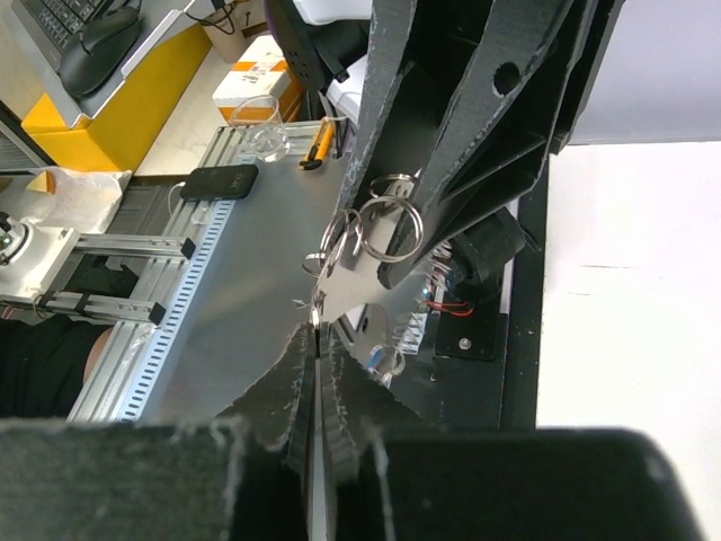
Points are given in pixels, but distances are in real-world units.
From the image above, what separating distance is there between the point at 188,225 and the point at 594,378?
2.168 ft

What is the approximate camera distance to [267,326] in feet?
2.24

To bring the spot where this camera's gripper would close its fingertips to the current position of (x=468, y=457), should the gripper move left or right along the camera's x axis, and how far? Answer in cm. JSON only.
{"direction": "right", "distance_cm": 2.0}

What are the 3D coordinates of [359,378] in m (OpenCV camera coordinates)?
(0.000, 0.022, 0.100)

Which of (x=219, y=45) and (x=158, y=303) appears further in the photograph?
(x=219, y=45)

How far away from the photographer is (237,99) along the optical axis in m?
1.28

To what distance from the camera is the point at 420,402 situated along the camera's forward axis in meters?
0.57

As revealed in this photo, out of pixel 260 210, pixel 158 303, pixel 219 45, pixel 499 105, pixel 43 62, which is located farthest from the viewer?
pixel 219 45

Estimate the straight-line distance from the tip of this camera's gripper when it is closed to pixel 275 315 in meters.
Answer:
0.55

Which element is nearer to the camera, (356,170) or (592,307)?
(356,170)

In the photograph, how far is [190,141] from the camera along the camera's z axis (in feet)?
7.72

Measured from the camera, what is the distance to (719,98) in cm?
67.8

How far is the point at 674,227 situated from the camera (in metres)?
0.61

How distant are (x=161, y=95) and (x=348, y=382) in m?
2.75

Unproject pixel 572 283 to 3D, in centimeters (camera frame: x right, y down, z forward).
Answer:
(25.4, 1.6, 60.6)

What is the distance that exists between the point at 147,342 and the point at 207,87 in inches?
88.41

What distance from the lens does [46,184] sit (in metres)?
2.38

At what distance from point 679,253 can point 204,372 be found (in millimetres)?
618

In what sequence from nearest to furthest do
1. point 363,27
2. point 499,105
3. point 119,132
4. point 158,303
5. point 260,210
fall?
point 499,105 < point 363,27 < point 158,303 < point 260,210 < point 119,132

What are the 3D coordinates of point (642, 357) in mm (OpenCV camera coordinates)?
(300, 94, 540)

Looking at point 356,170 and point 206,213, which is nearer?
point 356,170

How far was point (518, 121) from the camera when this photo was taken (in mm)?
185

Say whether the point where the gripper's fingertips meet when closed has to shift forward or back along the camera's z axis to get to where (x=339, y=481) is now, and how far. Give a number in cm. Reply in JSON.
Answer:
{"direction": "back", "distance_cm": 10.1}

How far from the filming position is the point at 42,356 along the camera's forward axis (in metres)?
0.83

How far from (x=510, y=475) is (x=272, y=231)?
0.77m

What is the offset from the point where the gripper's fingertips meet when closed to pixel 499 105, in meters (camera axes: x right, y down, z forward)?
(0.055, -0.070, 0.004)

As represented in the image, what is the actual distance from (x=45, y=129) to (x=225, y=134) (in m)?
1.69
